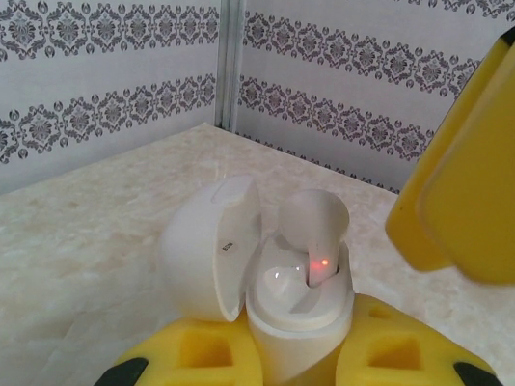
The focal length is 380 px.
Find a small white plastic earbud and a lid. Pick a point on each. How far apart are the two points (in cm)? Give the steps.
Small white plastic earbud: at (314, 218), depth ≈ 8.6 cm
Lid: at (209, 242), depth ≈ 7.2 cm
Gap across the image ≈ 2.1 cm
Depth gap = 8.6 - 7.2 = 1.4 cm
Distance = √(gap across the image² + depth gap²) = √(2.1² + 1.4²) = 2.5 cm
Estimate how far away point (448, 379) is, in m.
0.061
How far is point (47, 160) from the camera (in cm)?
55.8
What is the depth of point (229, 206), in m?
0.080
